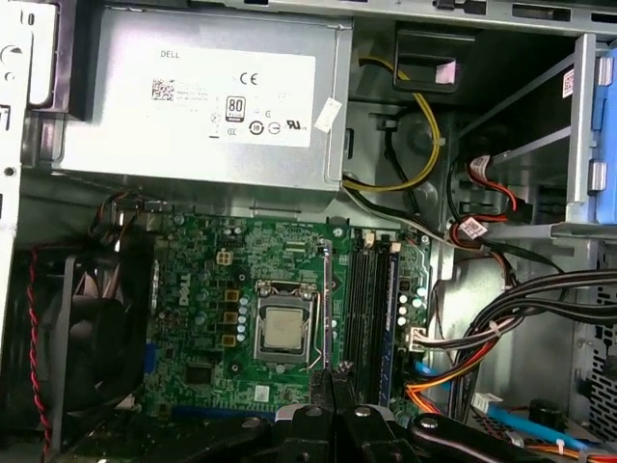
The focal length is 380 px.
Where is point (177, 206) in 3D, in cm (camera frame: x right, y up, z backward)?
(-11.1, 2.6, -32.7)

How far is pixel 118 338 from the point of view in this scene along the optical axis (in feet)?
0.739

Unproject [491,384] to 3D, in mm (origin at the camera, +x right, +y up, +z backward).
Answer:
(164, -132, -338)

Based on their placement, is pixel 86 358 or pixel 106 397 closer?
pixel 86 358

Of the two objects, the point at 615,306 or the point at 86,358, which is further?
the point at 615,306

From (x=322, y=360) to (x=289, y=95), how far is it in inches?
8.53

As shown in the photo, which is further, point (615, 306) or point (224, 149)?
point (615, 306)

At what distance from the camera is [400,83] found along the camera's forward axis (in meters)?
0.180

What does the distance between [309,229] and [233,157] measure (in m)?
0.150

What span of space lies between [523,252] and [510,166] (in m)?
0.059

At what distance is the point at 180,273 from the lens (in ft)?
1.038

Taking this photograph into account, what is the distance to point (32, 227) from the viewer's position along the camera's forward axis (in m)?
0.189

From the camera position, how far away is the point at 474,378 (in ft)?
0.870

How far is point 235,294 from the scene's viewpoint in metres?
0.311

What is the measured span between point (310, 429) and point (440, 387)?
24.9 cm

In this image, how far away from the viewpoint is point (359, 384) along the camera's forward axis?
0.313 m

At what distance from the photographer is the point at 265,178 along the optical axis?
0.176 metres

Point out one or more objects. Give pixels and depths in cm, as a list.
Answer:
- grey power-supply box (202, 96): 17.6 cm
- processor socket (283, 327): 31.1 cm
- black fan (87, 327): 19.9 cm
- narrow blue-green strip (391, 319): 30.3 cm
